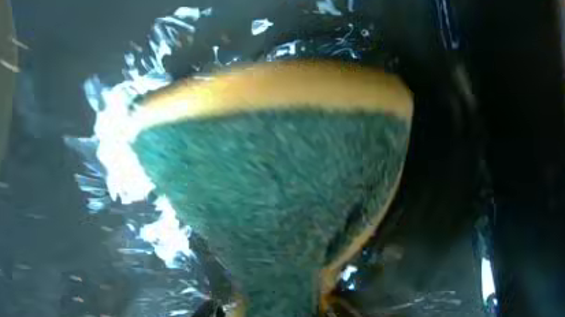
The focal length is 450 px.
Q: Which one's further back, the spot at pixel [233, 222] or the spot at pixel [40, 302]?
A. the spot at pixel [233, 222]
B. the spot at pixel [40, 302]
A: B. the spot at pixel [40, 302]
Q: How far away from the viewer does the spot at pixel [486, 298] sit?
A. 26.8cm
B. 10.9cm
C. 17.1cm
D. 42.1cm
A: B. 10.9cm
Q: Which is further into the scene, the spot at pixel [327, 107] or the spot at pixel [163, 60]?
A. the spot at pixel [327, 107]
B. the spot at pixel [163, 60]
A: B. the spot at pixel [163, 60]
